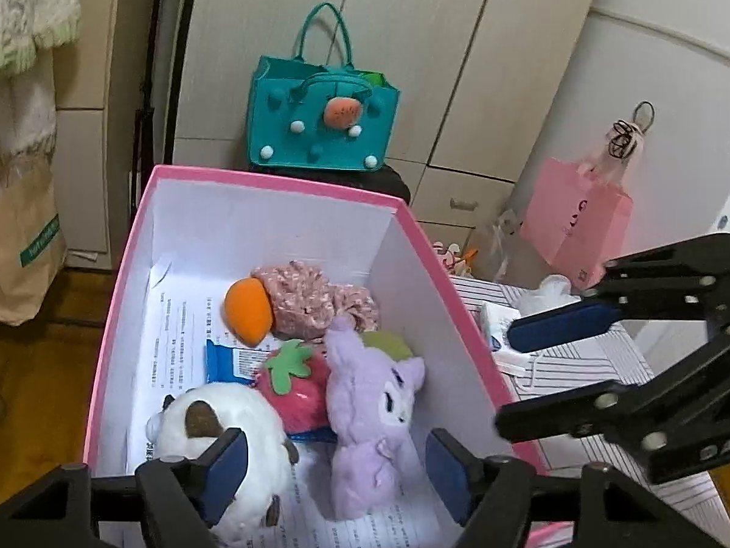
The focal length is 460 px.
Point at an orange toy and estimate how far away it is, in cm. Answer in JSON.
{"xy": [246, 315], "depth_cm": 33.7}
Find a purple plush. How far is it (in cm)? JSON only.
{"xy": [368, 407], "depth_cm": 24.3}
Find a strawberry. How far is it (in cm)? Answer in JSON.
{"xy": [293, 382], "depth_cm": 26.4}
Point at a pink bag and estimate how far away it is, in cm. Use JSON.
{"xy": [575, 230], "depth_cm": 100.6}
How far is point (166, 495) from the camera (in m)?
0.089
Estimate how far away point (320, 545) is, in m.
0.250
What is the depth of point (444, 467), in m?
0.128
